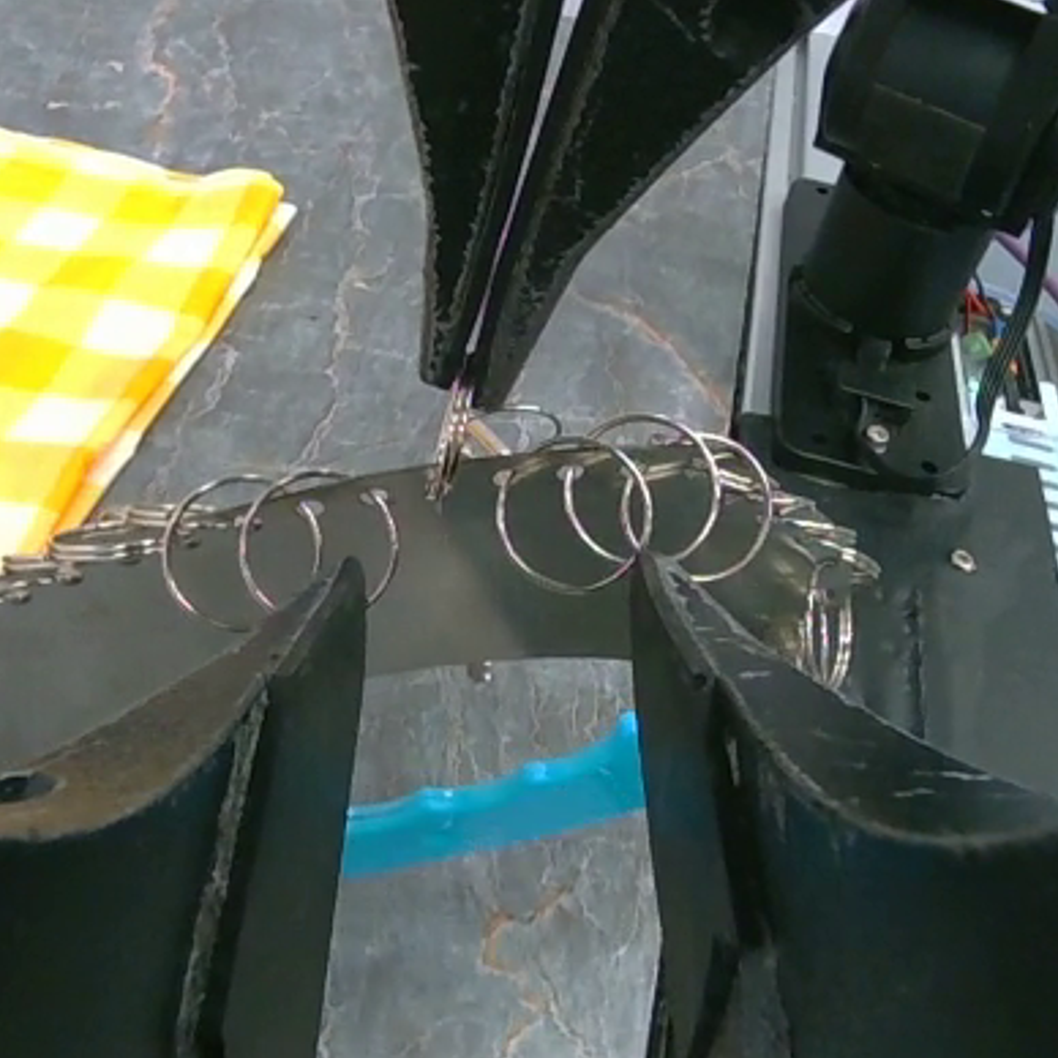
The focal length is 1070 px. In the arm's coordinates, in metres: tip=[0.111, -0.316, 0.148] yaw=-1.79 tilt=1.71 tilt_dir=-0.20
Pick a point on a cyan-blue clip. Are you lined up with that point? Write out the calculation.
Cyan-blue clip: at (560, 794)
Going straight down, the gripper lands at: (500, 583)
Error right in the picture ~ 0.022 m
Error up in the picture ~ 0.016 m (as if seen from straight overhead; perspective puts the point's pixel below the landing spot)
Picture right, in the arm's axes = (cos(yaw), sin(yaw)) = (cos(-1.79), sin(-1.79)) = (-0.217, -0.976)
Picture up, in the arm's axes = (-sin(yaw), cos(yaw)) = (0.976, -0.217)
Move = error right * picture right + error up * picture up = 0.022 * (-0.217, -0.976) + 0.016 * (0.976, -0.217) = (0.011, -0.025) m
Target = tip + move = (0.111, -0.316) + (0.011, -0.025) = (0.122, -0.341) m
Distance to move = sqrt(0.011**2 + (-0.025)**2) = 0.027 m
Lined up (within 0.02 m)? 0.027 >= 0.02, so no
